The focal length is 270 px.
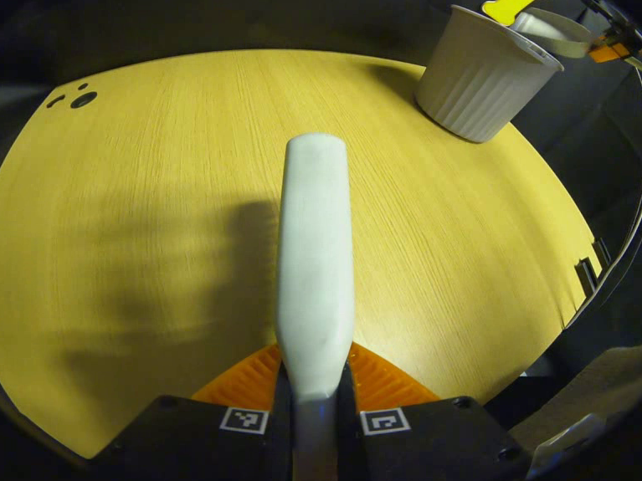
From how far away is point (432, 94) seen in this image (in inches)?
10.54

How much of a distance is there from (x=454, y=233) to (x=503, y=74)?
8.40 inches

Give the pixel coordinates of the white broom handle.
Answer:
(316, 243)

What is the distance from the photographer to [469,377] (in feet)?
0.544

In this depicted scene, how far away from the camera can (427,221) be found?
21.5 centimetres

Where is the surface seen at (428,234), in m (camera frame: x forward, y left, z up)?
(0.209, -0.089, 0.004)

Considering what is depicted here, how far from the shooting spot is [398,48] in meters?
0.335

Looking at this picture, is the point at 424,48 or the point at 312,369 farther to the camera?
the point at 424,48

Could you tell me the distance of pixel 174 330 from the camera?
13.7 centimetres

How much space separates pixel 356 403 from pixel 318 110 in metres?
0.272

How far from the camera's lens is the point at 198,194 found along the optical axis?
0.577 feet

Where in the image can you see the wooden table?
(127, 209)

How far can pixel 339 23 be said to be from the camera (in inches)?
10.71

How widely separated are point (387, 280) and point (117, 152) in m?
0.254

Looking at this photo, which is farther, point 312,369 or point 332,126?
point 332,126

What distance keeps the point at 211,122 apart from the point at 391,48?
361mm

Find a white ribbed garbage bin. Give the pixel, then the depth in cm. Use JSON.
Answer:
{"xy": [484, 74], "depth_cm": 19.8}

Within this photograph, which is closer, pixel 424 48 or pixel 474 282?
pixel 474 282

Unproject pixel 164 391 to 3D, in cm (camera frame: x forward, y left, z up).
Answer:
(11.8, 9.4, -10.9)

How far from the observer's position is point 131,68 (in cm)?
22.5

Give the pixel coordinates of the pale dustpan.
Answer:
(551, 33)
